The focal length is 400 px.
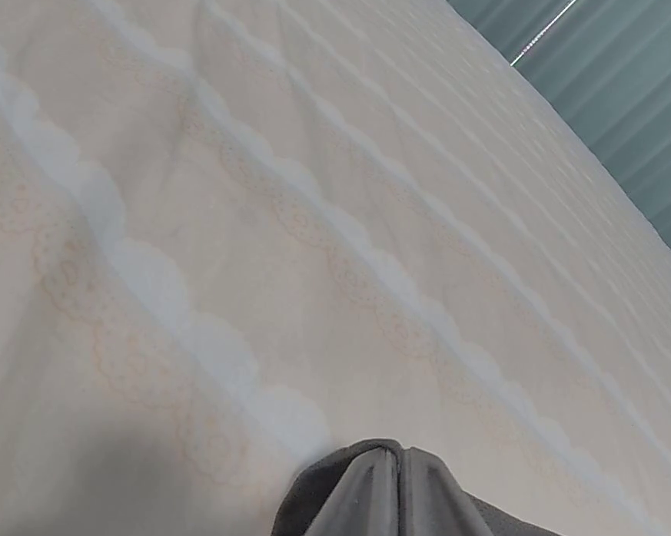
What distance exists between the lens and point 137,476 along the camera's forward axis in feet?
0.273

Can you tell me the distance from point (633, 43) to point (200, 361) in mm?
1457

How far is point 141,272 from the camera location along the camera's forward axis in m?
0.111

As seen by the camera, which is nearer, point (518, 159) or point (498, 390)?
point (498, 390)

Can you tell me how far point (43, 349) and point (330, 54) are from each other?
267mm

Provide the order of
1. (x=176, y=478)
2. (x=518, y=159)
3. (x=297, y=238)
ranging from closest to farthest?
(x=176, y=478)
(x=297, y=238)
(x=518, y=159)

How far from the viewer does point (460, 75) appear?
46.9cm

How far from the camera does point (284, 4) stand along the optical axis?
0.285 meters

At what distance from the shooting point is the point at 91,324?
0.311ft

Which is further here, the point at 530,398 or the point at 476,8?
the point at 476,8

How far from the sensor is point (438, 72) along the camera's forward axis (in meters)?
0.413

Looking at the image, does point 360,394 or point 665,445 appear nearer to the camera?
point 360,394

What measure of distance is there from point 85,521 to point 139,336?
0.153 feet

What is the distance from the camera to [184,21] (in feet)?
0.642

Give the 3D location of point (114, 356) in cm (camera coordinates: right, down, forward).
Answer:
(-5.6, 2.2, 9.5)

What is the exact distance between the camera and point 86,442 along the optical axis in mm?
81

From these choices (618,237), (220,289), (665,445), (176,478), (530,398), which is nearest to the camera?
(176,478)

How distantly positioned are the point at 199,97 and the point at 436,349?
0.491 feet

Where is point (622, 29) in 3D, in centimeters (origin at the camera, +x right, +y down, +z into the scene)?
(87.7, -75.4, 92.1)

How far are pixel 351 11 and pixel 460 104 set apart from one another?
0.150 m

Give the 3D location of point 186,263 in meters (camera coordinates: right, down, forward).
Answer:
(-0.046, -0.001, 0.120)

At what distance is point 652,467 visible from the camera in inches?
8.08

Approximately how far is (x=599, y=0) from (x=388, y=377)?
4.638 feet
